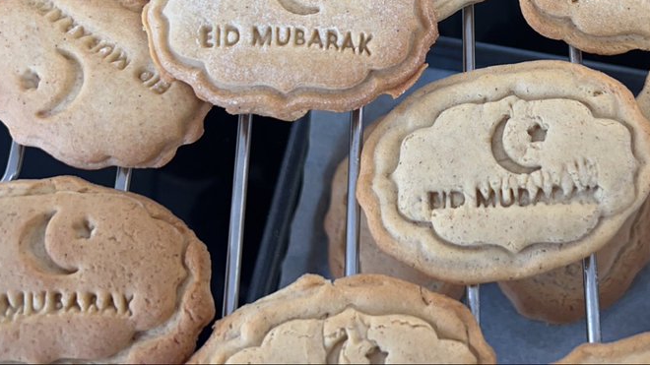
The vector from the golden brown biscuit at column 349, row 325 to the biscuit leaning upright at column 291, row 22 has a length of 76 mm.
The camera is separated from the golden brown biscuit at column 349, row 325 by 268 mm.
